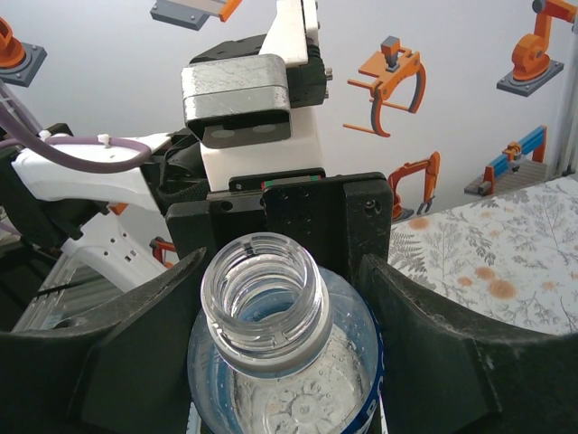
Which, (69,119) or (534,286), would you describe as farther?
(69,119)

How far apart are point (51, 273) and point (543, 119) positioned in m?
1.274

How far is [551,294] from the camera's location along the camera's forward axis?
54.9 cm

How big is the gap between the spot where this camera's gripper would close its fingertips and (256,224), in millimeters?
35

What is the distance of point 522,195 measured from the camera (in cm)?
74.0

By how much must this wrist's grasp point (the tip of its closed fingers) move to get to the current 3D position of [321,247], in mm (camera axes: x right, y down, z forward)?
(17, -3, 33)

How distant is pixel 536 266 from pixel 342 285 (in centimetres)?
62.5

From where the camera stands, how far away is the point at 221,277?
0.108 meters

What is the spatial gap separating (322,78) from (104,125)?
2.116ft

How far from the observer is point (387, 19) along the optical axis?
0.599m

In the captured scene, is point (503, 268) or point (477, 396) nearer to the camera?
point (477, 396)

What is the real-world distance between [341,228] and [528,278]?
1.820 ft

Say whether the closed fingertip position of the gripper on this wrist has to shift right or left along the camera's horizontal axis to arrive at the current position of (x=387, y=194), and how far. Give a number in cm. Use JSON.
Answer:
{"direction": "right", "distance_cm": 4.5}

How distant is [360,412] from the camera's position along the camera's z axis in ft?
0.315

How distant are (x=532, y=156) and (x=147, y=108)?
32.31 inches

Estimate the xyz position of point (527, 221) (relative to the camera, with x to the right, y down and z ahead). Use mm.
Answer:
(457, 11, 679)

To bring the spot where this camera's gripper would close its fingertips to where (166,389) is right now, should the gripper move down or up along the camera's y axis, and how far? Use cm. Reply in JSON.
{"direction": "down", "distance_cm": 2.7}

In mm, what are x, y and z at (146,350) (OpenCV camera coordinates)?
(-33, 31, 81)

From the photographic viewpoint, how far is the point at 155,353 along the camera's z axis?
0.285ft

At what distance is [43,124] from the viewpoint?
0.646 m

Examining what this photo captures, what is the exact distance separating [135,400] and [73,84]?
69.1 centimetres

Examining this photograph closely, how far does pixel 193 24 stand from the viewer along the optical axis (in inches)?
22.69

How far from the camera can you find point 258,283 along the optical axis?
109mm

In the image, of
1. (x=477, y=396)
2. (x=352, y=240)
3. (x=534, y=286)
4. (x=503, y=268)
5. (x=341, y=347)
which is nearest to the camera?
(x=477, y=396)

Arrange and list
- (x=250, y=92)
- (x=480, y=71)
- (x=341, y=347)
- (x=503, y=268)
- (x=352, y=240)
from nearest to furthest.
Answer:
(x=341, y=347), (x=250, y=92), (x=352, y=240), (x=503, y=268), (x=480, y=71)

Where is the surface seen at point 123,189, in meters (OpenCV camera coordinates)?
(-0.151, -0.024, 0.319)

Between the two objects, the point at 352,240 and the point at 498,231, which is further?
the point at 498,231
